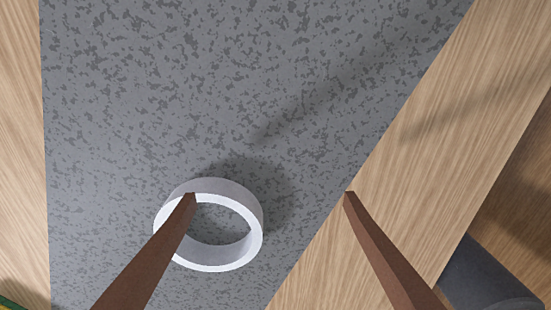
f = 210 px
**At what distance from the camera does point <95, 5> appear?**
The z-distance from the camera to point <95, 5> is 0.132 m.

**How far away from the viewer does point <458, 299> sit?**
Seen from the camera, point <458, 299> lies at a depth of 0.291 m.

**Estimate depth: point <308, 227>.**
As far as I can tell, point <308, 227> is 0.218 m from the camera.

